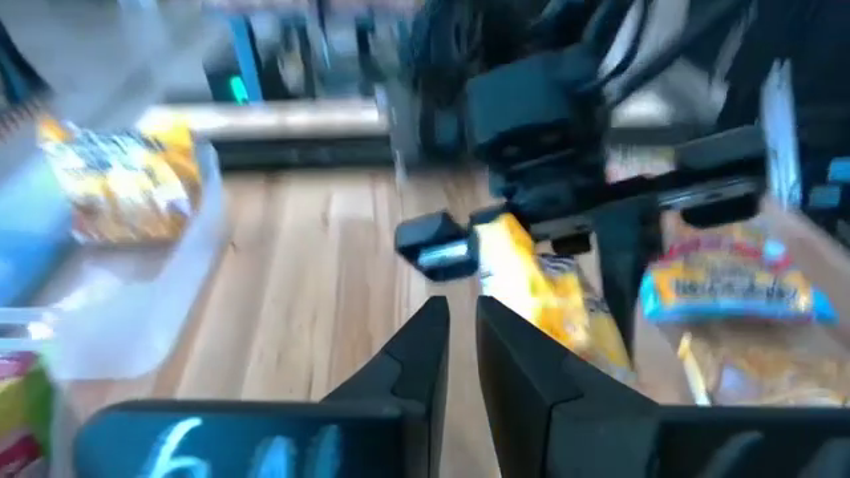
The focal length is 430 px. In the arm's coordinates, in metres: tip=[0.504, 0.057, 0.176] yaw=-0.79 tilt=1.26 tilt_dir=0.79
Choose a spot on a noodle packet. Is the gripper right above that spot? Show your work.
Noodle packet: pixel (128, 173)
Going straight down, the gripper lands: below the image
Offset right in the image: about -0.258 m
Offset up in the image: about 0.236 m
Image right, in the arm's axes = (cos(yaw), sin(yaw)) = (cos(-0.79), sin(-0.79)) = (0.704, -0.710)
Image up, in the arm's axes = (-sin(yaw), cos(yaw)) = (0.710, 0.704)
Move = offset right * image right + offset up * image up = -0.258 * (0.704, -0.710) + 0.236 * (0.710, 0.704) = (-0.014, 0.349) m
New position = tip + move = (0.504, 0.057) + (-0.014, 0.349) = (0.490, 0.406) m
Length of the move = sqrt((-0.014)^2 + 0.349^2) = 0.349 m
Lined up (within 0.02 m)? 0.349 >= 0.02, so no
